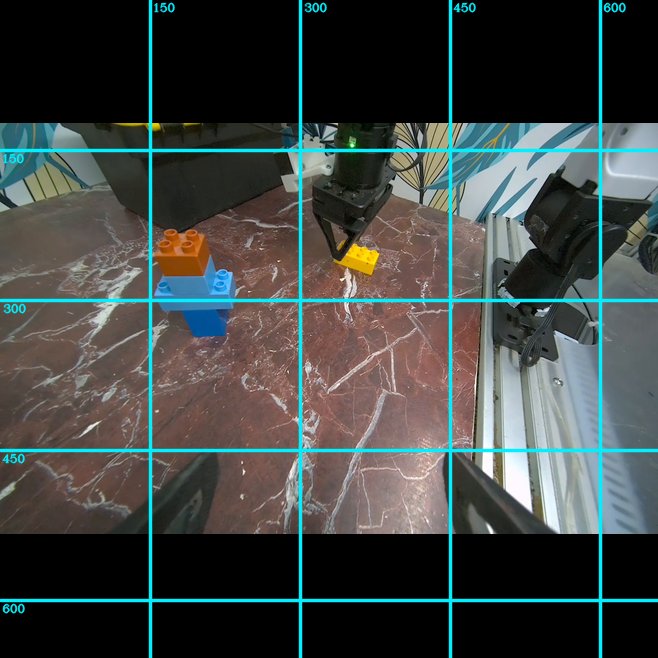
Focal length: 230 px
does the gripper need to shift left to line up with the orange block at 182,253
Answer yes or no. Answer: Yes.
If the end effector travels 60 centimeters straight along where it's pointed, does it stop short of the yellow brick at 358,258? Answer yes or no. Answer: No.
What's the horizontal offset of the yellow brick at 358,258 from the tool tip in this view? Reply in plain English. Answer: The left/right gap between the gripper fingers and the yellow brick at 358,258 measures 4.5 centimeters to the right.
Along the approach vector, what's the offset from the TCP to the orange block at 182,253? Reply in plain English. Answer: The forward distance from the fingertips along the tool axis to the orange block at 182,253 is 12.9 centimeters.
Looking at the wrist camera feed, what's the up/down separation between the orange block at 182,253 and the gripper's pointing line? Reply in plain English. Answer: In the end effector frame, the vertical misalignment between the approach axis and the orange block at 182,253 is 5.3 centimeters up.
